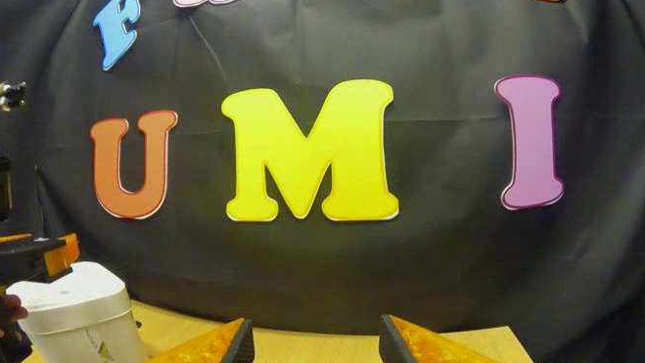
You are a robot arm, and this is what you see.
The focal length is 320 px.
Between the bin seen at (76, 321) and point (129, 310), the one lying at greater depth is point (129, 310).
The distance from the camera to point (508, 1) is 54.9 centimeters.
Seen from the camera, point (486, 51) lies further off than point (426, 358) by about 45.8 centimeters.
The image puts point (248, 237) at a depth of 65.8 centimeters.
